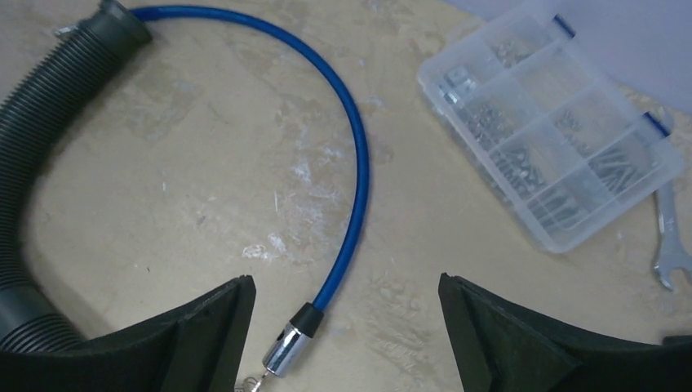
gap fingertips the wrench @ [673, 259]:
13.0 in
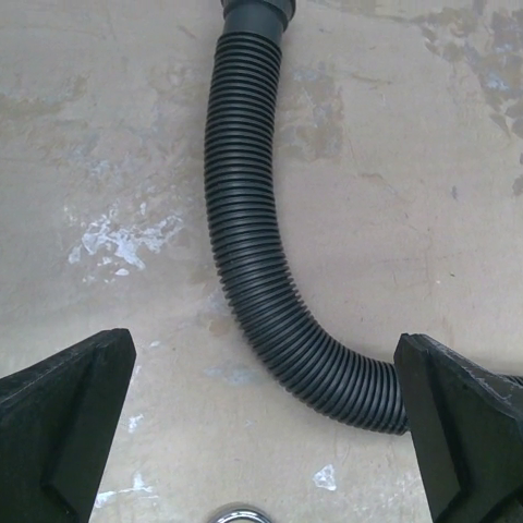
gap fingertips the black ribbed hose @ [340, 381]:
6.2 in
